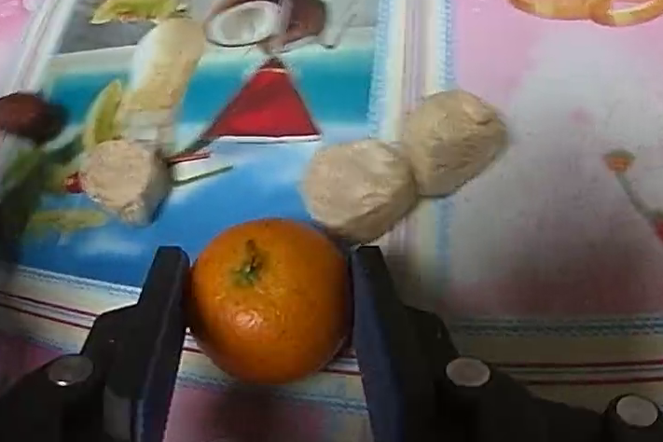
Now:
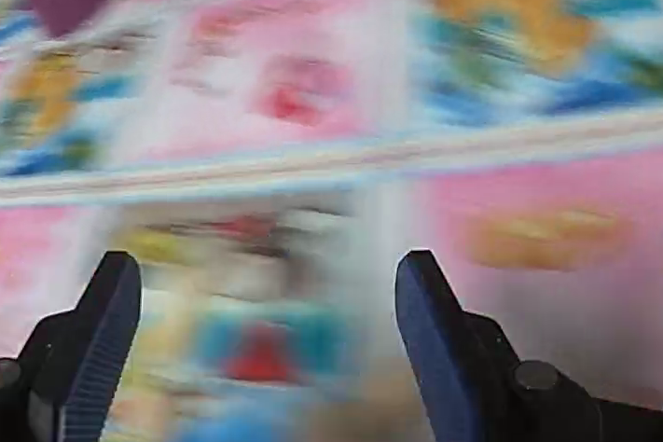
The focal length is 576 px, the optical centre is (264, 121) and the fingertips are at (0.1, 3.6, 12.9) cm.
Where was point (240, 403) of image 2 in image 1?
[243, 162]
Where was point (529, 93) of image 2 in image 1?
out of view
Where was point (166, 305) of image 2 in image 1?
[156, 61]
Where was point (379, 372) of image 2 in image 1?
[407, 115]
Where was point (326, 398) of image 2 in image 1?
[345, 148]
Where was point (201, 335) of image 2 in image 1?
[197, 89]
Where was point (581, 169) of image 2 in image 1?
out of view
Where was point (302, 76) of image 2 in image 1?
out of view
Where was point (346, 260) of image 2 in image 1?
[364, 1]
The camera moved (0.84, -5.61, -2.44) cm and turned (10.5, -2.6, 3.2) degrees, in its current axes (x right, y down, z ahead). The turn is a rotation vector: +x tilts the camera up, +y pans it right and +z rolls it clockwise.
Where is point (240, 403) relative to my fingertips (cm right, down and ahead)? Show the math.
Same point in image 1: (243, 162)
Lens distortion: too large to triangulate
Depth by eye ≈ 17.7 cm
Right of the camera ≈ -0.8 cm
Down from the camera ≈ 9.5 cm
Offset = (right, down, depth) - fingertips = (-0.8, 9.5, 17.7) - (0.1, 3.6, 12.9) = (-0.9, 5.9, 4.8) cm
Would closing now pinch that exact spot? no
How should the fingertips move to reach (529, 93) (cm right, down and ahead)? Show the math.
Same point in image 1: out of view, so can't triangulate
Depth by eye ≈ 21.7 cm
Right of the camera ≈ 10.8 cm
Down from the camera ≈ -1.2 cm
Offset = (right, down, depth) - fingertips = (10.8, -1.2, 21.7) - (0.1, 3.6, 12.9) = (10.7, -4.8, 8.8) cm
Would closing now pinch that exact spot? no
